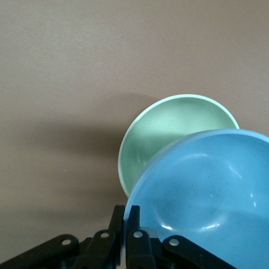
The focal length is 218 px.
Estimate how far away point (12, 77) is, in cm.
22.4
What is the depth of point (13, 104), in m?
0.230
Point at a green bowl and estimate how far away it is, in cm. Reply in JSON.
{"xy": [166, 131], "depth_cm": 24.9}
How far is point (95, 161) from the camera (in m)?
0.259
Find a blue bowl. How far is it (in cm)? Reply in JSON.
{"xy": [219, 202], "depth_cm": 18.1}
